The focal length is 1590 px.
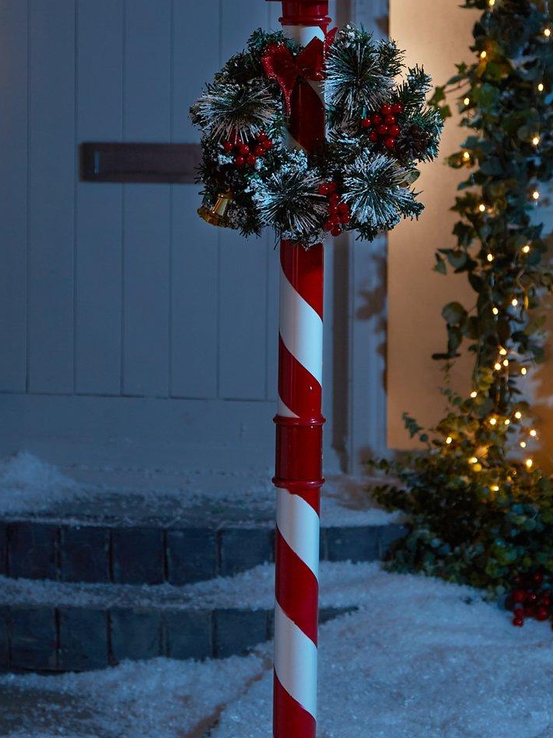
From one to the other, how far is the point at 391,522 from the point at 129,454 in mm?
1079

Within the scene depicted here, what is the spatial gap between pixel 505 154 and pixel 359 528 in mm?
1221

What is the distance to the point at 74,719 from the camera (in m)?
3.92

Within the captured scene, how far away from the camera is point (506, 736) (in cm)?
354

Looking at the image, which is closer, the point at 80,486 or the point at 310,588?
the point at 310,588

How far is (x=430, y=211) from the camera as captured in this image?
5.17 metres

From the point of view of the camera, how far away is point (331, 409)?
17.2ft

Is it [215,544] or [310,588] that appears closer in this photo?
[310,588]

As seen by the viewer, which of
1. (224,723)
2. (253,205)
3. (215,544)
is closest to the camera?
(253,205)

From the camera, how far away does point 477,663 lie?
395cm

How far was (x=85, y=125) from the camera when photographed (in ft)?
17.4

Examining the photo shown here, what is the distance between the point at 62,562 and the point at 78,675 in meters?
0.46

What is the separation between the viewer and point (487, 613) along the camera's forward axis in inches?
170

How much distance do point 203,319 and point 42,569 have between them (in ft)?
3.55

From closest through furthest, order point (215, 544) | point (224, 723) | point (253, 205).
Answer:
point (253, 205), point (224, 723), point (215, 544)

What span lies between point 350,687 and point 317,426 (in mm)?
1389

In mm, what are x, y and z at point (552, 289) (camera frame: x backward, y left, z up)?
(-4916, -859, 246)

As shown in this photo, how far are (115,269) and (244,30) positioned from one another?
90 centimetres

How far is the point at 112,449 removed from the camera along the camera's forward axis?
538 centimetres

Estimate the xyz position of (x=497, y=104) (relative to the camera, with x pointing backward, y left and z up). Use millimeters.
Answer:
(-4790, -671, 805)

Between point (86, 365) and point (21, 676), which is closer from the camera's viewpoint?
point (21, 676)

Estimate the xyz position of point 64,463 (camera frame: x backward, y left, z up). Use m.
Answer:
(-5.39, 0.72, -0.32)

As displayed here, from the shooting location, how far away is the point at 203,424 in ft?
17.4
